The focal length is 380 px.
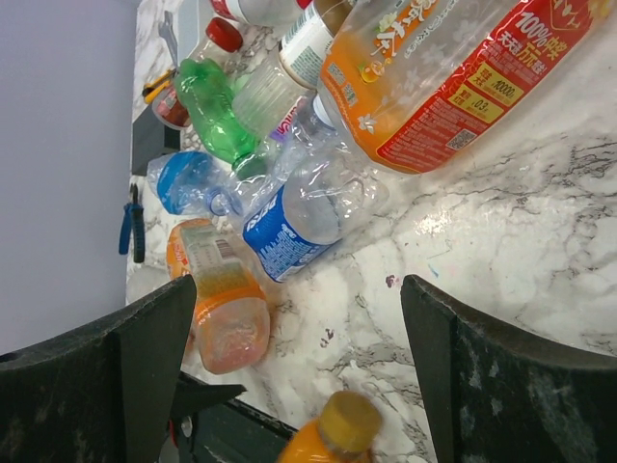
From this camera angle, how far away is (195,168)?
482 millimetres

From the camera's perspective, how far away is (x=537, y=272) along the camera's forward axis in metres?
0.20

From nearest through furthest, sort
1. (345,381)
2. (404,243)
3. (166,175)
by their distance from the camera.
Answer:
(404,243)
(345,381)
(166,175)

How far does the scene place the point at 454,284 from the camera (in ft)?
0.79

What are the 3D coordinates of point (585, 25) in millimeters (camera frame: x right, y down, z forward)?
(125, -95, 170)

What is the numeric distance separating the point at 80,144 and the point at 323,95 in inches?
27.96

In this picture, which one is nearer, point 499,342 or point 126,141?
point 499,342

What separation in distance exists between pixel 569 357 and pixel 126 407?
3.91 inches

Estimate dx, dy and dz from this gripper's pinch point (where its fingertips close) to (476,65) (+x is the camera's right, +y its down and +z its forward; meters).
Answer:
(0.082, -0.097, 0.023)

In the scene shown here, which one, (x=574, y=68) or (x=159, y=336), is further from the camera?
(x=574, y=68)

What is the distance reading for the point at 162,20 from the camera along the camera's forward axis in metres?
0.68

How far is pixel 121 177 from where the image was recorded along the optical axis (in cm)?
81.0

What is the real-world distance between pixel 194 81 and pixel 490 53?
0.33 metres

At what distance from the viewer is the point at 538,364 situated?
2.41 inches

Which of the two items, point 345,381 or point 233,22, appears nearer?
point 345,381

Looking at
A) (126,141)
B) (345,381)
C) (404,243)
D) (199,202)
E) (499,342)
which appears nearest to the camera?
(499,342)

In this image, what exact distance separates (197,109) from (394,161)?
0.28m

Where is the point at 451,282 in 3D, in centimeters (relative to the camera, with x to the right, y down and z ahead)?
(9.0, 3.1, 24.1)

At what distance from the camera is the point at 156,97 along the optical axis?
1.653 feet

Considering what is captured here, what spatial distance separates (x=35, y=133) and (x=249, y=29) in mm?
530

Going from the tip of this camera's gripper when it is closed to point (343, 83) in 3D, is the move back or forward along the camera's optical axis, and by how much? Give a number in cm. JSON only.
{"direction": "forward", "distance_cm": 7.3}

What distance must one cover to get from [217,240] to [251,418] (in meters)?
0.20

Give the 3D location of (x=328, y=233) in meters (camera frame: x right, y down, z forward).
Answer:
(0.012, 0.000, 0.283)

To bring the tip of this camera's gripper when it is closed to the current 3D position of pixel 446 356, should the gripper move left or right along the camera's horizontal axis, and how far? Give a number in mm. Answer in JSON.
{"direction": "right", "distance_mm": 42}

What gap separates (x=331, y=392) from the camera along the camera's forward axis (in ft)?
1.04

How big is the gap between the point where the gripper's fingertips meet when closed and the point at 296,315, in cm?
21.4

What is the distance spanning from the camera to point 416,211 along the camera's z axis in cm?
26.3
